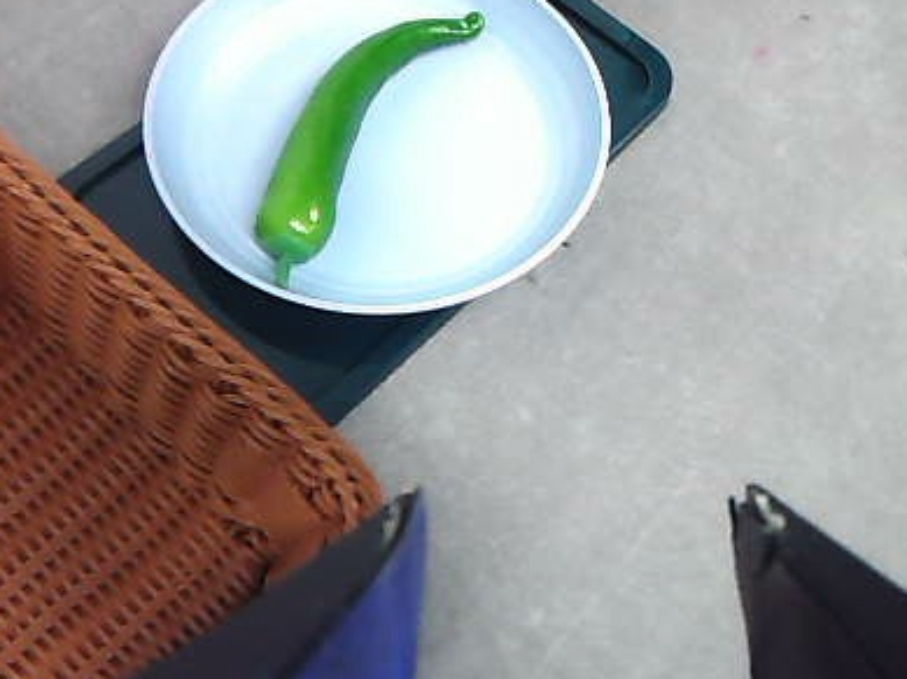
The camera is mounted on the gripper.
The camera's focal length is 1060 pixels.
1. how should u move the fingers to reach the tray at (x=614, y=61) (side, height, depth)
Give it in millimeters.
The tray at (x=614, y=61) is 15 mm right, 3 mm up and 424 mm forward.
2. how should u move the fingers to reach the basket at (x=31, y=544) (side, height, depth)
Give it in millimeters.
The basket at (x=31, y=544) is 200 mm left, 143 mm down and 216 mm forward.
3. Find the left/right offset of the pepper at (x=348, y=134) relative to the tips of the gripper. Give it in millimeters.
Just about 105 mm left.
